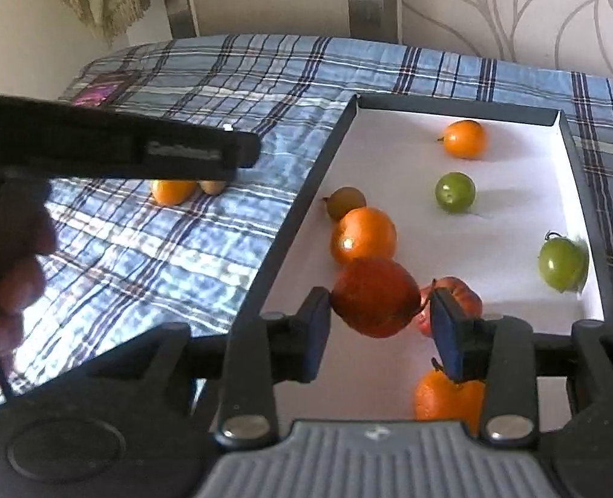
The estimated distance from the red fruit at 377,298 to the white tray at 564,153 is 23.9cm.
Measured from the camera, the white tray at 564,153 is 28.3cm away.
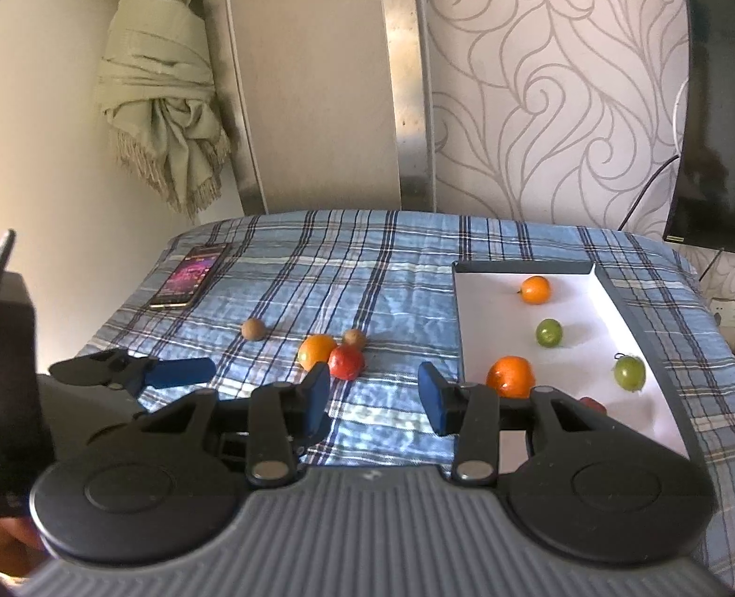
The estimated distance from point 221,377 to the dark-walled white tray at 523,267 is 33.5cm.
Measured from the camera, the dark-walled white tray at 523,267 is 35.3cm away.
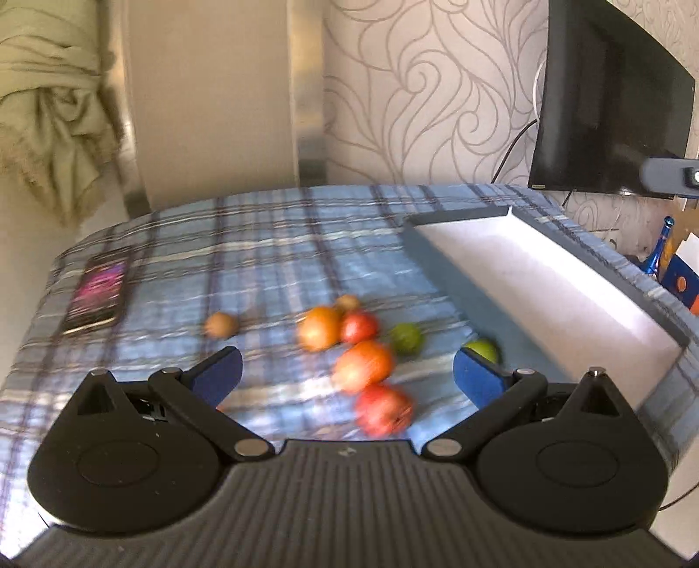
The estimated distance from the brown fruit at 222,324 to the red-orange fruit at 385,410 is 15.1cm.
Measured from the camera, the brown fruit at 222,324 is 25.4cm away.
